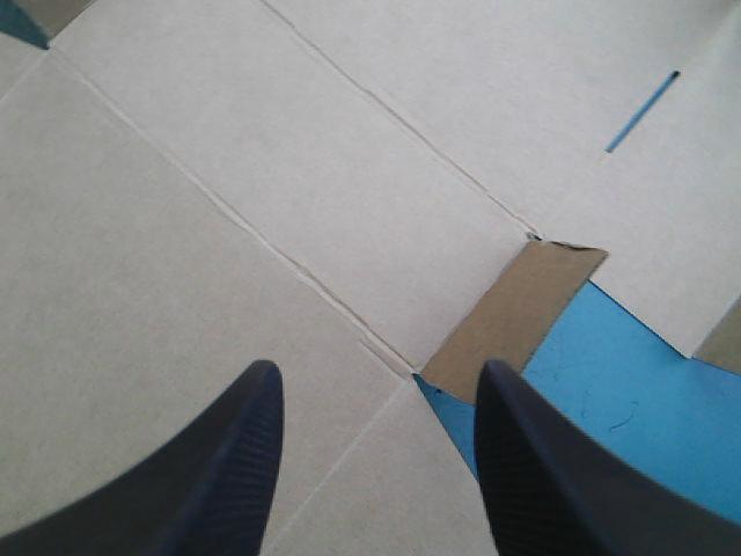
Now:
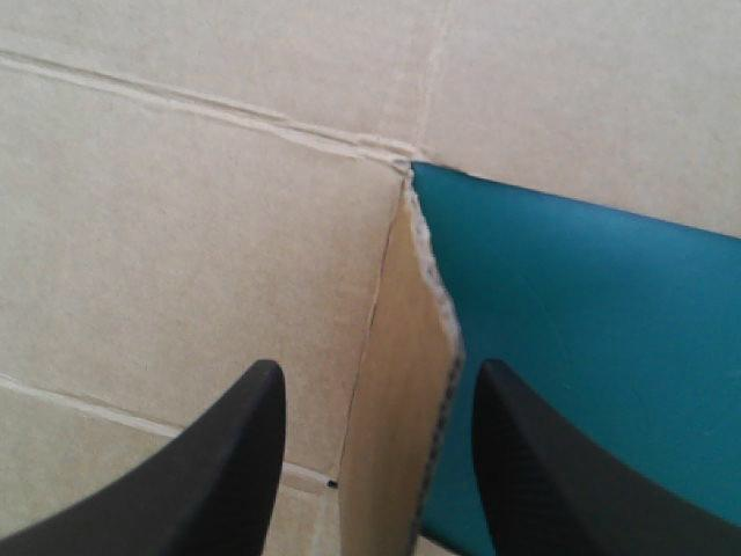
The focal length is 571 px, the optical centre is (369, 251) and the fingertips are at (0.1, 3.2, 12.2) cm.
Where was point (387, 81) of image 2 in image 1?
[541, 199]
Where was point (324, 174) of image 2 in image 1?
[493, 221]
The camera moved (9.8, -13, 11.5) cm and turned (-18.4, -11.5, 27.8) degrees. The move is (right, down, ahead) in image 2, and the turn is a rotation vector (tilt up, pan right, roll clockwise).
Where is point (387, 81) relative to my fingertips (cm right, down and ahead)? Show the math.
Same point in image 1: (541, 199)
Lens distortion: small
Corrected for the turn = (541, 199) rotated by (18.4, 11.5, -27.8) degrees = (596, -130)
Parallax in y = -130 - 81 = -211 px
Pixels from centre = -130 - 251 = -381 px
Depth = (focal length × move down - pixels from centre × move ahead) / parallax = (571 × (-13) - (-381) × 11.5) / (-211) = (-7423 - (-4381.5)) / (-211) = -3041.5 / (-211) = 14.4 cm
Right of the camera = (x - centre x) × depth / focal length = (387 - 369) × 14.4 / 571 = 0.5 cm
Down from the camera = (y - centre y) × depth / focal length = (81 - 251) × 14.4 / 571 = -4.3 cm
Offset = (right, down, depth) - fingertips = (0.5, -4.3, 14.4) - (0.1, 3.2, 12.2) = (0.4, -7.5, 2.2) cm
Between the fingers? no
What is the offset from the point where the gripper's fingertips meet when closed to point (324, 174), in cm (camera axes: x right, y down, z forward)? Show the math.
Same point in image 1: (493, 221)
Lens distortion: small
Corrected for the turn = (493, 221) rotated by (18.4, 11.5, -27.8) degrees = (552, -71)
Parallax in y = -71 - 174 = -245 px
Pixels from centre = -71 - 251 = -322 px
Depth = (focal length × move down - pixels from centre × move ahead) / parallax = (571 × (-13) - (-322) × 11.5) / (-245) = (-7423 - (-3703)) / (-245) = -3720 / (-245) = 15.2 cm
Right of the camera = (x - centre x) × depth / focal length = (324 - 369) × 15.2 / 571 = -1.2 cm
Down from the camera = (y - centre y) × depth / focal length = (174 - 251) × 15.2 / 571 = -2.0 cm
Offset = (right, down, depth) - fingertips = (-1.2, -2.0, 15.2) - (0.1, 3.2, 12.2) = (-1.3, -5.2, 3.0) cm
Between the fingers? no
